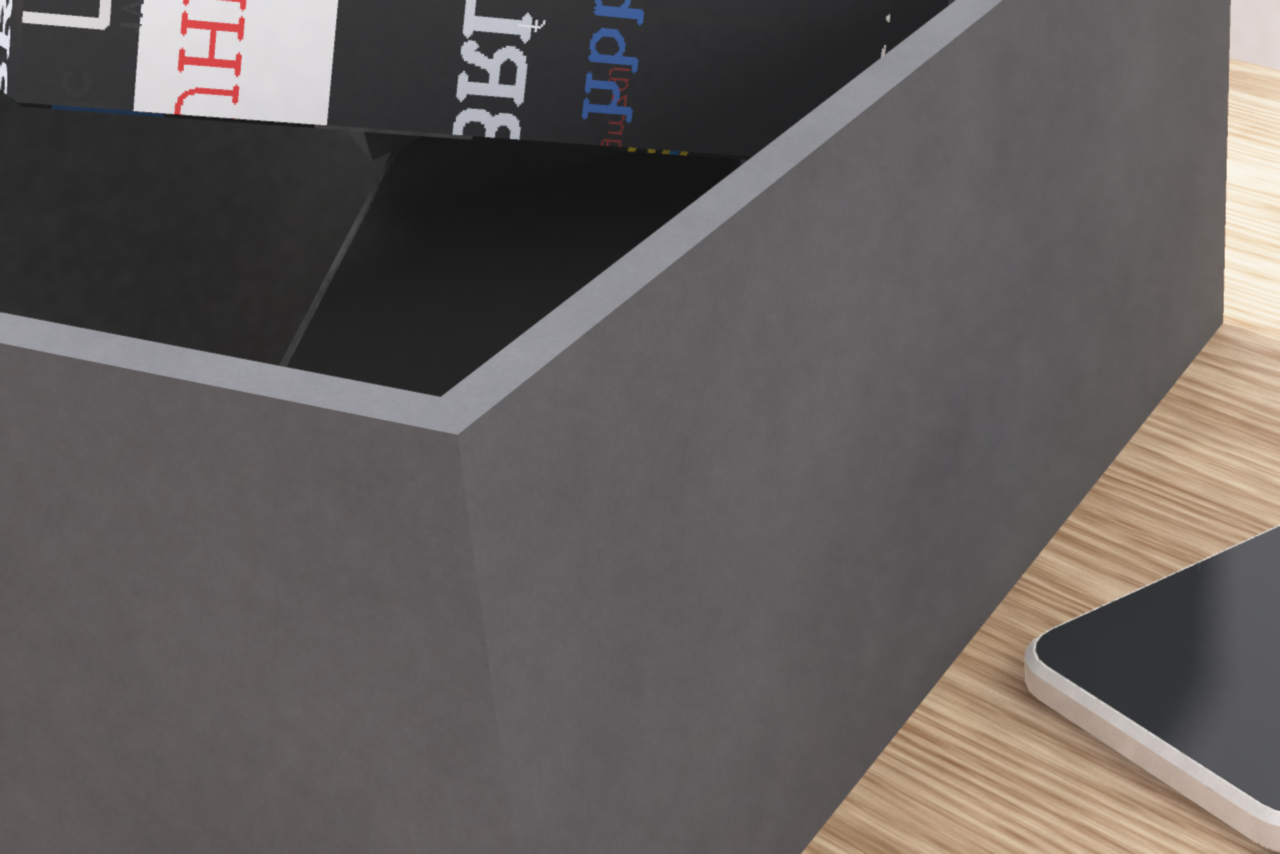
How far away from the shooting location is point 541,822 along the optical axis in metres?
0.34

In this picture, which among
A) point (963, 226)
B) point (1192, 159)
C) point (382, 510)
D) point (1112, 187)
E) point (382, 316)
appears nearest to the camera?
point (382, 510)

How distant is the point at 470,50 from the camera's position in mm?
455

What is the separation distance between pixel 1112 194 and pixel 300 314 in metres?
0.20

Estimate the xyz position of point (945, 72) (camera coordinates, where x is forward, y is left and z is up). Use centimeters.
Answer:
(42.2, -5.2, 6.0)

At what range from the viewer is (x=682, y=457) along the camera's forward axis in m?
0.36

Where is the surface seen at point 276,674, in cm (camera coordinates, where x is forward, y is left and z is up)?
(34.7, 5.1, -3.4)

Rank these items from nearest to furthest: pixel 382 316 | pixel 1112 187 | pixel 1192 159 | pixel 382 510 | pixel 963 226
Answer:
pixel 382 510 < pixel 963 226 < pixel 382 316 < pixel 1112 187 < pixel 1192 159

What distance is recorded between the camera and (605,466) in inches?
13.49

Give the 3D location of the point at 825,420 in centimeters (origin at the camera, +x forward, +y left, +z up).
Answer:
(40.3, -3.0, 0.1)

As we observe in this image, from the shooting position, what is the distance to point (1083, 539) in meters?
0.51

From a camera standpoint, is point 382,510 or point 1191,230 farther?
point 1191,230

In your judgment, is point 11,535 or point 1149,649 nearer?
point 11,535

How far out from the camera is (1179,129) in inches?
21.10

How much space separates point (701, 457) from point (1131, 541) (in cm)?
16.5

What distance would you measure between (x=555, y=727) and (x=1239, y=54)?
0.84 m

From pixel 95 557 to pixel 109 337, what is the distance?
33mm

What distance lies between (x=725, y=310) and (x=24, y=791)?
13.4 centimetres

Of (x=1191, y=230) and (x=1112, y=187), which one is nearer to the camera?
(x=1112, y=187)

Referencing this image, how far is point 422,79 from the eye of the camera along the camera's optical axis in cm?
45.3

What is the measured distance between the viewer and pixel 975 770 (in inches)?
17.32

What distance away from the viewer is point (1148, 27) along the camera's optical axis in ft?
1.67

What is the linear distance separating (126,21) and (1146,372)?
0.775 ft
